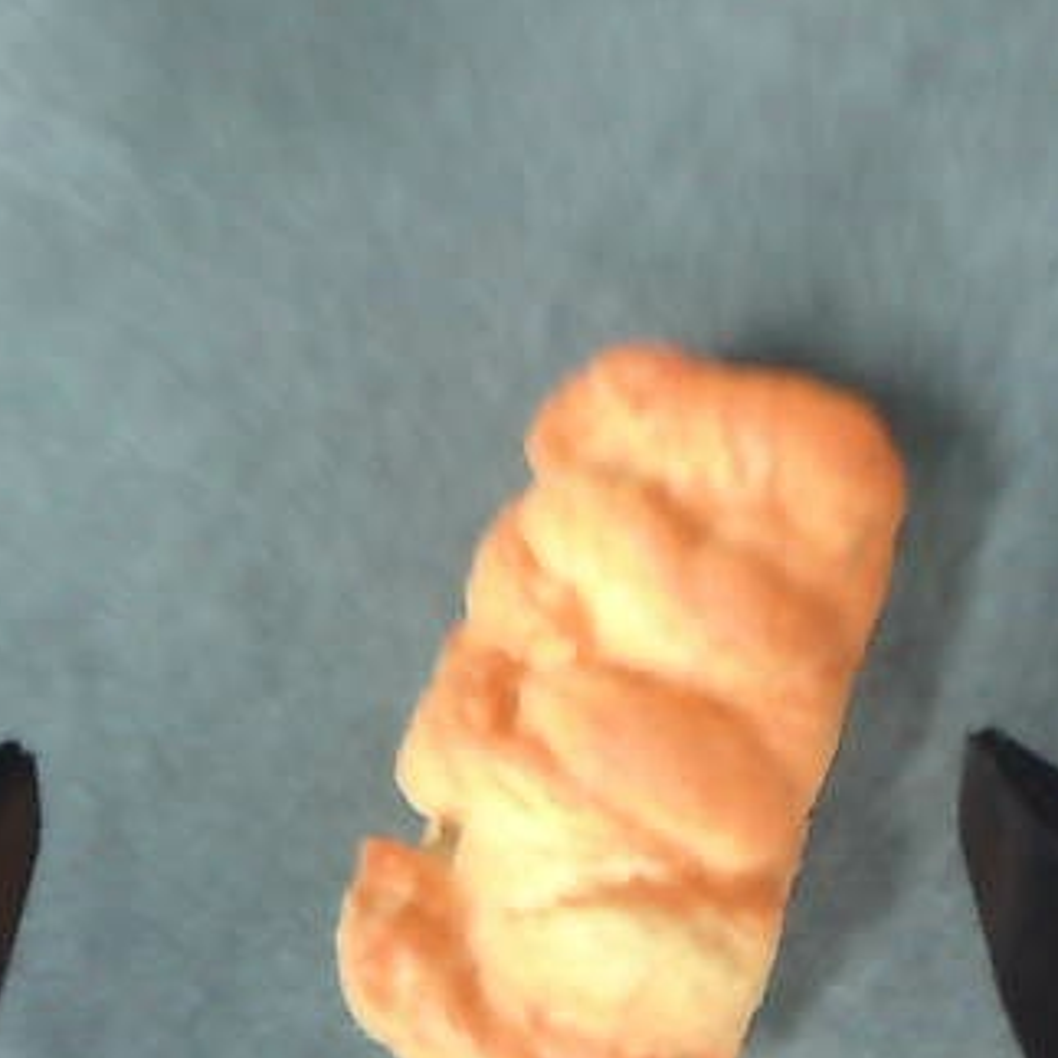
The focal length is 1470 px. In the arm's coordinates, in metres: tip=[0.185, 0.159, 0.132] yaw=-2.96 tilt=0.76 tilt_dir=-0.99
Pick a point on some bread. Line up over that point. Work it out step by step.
Bread: pixel (627, 722)
Where the gripper would land: (703, 834)
Error right in the picture ≈ -0.009 m
Error up in the picture ≈ 0.014 m
Picture right, in the arm's axes = (cos(yaw), sin(yaw)) = (cos(-2.96), sin(-2.96)) = (-0.984, -0.181)
Picture up, in the arm's axes = (-sin(yaw), cos(yaw)) = (0.181, -0.984)
Move = error right × picture right + error up × picture up = -0.009 × (-0.984, -0.181) + 0.014 × (0.181, -0.984) = (0.011, -0.012) m
Target = tip + move = (0.185, 0.159) + (0.011, -0.012) = (0.196, 0.147) m
Distance to move = √(0.011² + (-0.012)²) = 0.016 m
Lined up before the move (within 0.02 m)? 0.016 < 0.02, so yes
